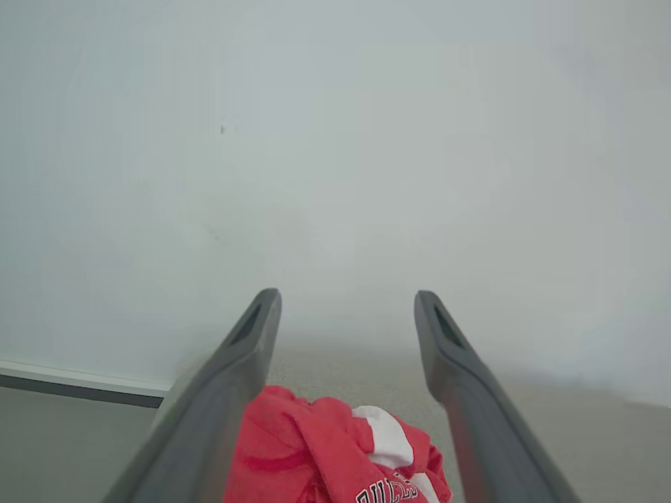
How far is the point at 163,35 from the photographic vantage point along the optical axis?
41.9 centimetres

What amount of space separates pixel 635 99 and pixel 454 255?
29.7 centimetres

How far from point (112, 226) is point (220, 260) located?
0.162m

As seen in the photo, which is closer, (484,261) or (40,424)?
(484,261)

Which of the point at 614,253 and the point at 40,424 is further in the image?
the point at 40,424

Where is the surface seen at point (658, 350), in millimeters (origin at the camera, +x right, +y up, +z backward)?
(605, -183, -581)

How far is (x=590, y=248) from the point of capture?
49.9cm

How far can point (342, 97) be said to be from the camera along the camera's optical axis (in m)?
0.438

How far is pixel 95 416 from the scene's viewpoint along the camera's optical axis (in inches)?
26.74

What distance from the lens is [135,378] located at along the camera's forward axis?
0.673 metres

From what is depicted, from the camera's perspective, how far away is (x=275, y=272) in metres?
0.552

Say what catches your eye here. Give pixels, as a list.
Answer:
- clothing [312, 454]

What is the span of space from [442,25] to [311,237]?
0.311m

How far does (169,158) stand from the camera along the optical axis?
1.577 ft

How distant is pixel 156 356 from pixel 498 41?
0.729 meters

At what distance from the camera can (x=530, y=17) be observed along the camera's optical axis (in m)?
0.386

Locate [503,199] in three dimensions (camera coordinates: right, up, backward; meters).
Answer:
(0.236, 0.074, -0.479)
